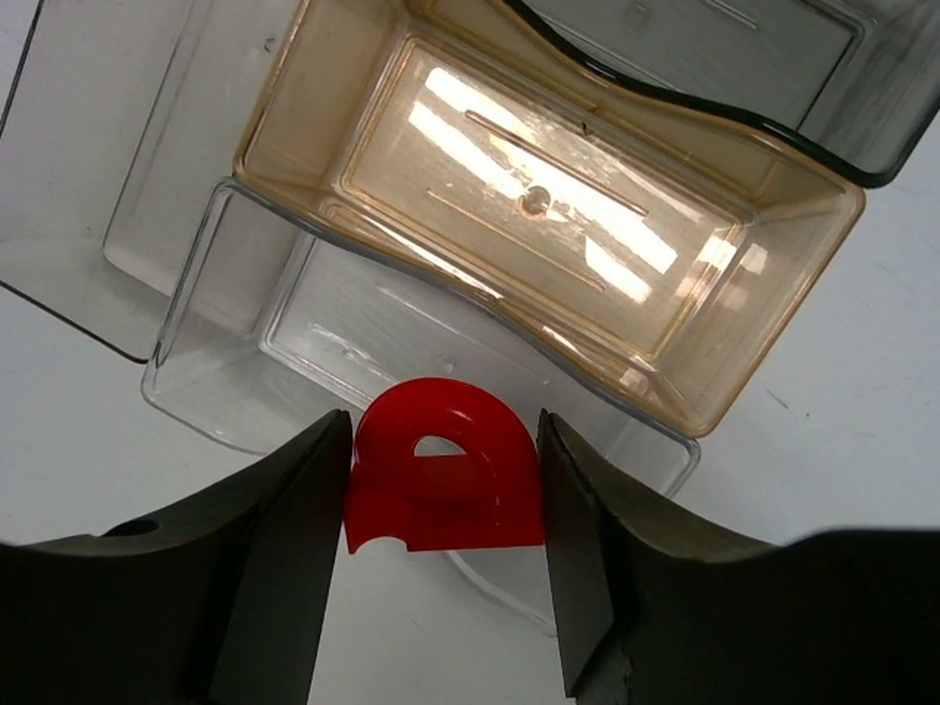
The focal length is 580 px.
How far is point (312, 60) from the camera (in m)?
0.172
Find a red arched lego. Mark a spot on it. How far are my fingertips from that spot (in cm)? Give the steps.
Where the fingertips would meet: at (446, 425), depth ~ 14.9 cm
Red arched lego: at (478, 498), depth ~ 14.5 cm
Ahead = object depth - fingertip depth = 14.5 - 14.9 = -0.4 cm
Right of the fingertips ~ 0.8 cm
Down from the fingertips ~ 1.8 cm
Total distance = sqrt(ahead**2 + right**2 + down**2) = sqrt((-0.4)**2 + 0.8**2 + 1.8**2) = 2.0 cm
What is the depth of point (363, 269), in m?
0.235
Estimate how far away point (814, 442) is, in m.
0.226
